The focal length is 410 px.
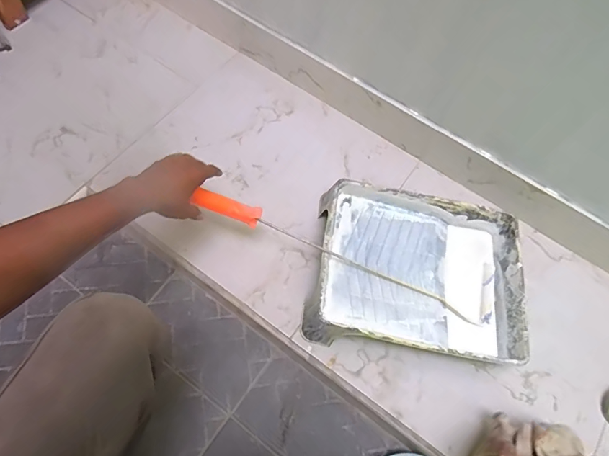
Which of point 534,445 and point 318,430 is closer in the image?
point 534,445

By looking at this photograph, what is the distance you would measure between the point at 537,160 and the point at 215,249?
0.608 metres

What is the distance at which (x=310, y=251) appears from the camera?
2.534 feet

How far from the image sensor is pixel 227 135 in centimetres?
87.3

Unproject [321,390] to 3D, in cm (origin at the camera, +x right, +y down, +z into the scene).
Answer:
(2.8, 29.3, 72.3)

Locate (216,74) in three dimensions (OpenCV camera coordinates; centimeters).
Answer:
(-20.6, -35.1, 94.5)

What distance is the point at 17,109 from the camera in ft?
2.649

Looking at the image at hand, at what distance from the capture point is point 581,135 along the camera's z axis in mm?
752

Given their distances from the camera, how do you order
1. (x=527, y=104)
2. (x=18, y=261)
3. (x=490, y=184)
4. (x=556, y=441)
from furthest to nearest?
(x=490, y=184), (x=527, y=104), (x=556, y=441), (x=18, y=261)

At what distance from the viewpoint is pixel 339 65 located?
88.8 cm

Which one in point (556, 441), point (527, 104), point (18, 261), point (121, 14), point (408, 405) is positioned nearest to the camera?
point (18, 261)

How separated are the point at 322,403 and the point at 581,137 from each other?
2.068 feet

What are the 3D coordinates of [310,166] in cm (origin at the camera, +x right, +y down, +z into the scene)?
(0.8, -12.6, 87.0)

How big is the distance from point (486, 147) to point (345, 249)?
0.346m

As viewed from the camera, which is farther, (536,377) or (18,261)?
(536,377)

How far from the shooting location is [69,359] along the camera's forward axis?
33.9 cm

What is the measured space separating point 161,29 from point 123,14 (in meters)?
0.099

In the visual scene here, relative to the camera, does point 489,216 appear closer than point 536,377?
No

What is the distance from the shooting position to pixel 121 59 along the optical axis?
92.7 centimetres

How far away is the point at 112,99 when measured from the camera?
869mm

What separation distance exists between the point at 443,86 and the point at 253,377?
25.54 inches

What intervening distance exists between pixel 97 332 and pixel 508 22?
0.767m

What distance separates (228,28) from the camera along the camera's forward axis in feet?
3.803
